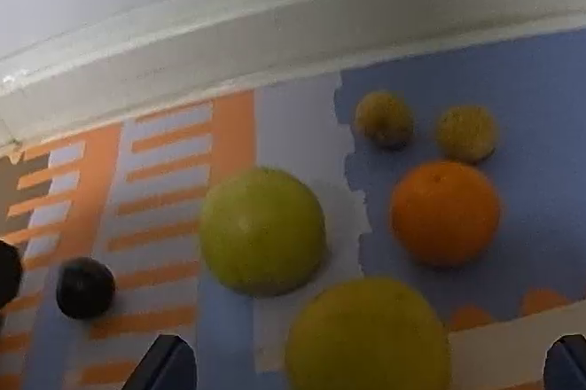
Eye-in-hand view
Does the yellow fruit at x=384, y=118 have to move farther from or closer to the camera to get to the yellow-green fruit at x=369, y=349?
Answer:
closer
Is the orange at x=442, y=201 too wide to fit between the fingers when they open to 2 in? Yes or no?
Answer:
no
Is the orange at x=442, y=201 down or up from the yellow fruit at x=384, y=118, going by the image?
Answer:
down
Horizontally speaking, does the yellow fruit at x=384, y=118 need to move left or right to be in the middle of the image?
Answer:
left
